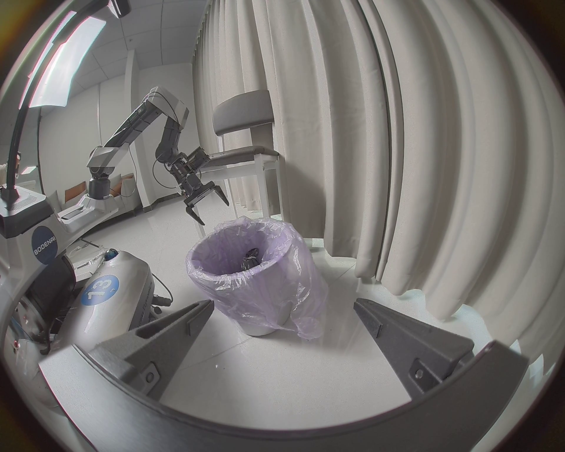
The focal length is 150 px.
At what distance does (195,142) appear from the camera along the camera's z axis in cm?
241.2

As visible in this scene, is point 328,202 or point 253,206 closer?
point 328,202

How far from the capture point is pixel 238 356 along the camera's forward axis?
29.5 cm

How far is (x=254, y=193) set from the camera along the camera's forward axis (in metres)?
1.119

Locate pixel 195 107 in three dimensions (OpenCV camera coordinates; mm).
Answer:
(-1607, -2208, 2132)

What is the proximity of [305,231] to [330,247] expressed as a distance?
193 mm

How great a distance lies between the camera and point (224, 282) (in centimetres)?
22.0

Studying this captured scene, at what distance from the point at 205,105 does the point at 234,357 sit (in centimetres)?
279.6

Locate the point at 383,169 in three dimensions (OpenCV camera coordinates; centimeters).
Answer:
(22.9, -13.0, 29.3)

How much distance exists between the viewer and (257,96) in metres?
0.656

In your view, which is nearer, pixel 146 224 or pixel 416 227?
pixel 416 227

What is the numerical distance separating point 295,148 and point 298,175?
109 mm

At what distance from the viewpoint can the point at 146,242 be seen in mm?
956

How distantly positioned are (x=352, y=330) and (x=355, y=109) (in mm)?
598

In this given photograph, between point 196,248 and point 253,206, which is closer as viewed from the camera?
point 196,248

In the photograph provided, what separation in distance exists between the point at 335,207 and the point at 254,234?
0.271 meters

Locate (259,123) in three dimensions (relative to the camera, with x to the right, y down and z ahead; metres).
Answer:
(-0.122, -0.559, 0.724)

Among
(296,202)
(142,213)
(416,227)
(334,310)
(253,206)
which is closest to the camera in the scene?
(416,227)

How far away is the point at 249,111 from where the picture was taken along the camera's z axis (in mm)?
692

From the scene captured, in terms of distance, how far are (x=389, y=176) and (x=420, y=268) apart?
10.23 inches

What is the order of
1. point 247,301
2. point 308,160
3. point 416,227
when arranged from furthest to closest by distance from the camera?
point 308,160, point 416,227, point 247,301

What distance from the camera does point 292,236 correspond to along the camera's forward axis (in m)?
0.303

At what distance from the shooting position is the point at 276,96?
521 mm
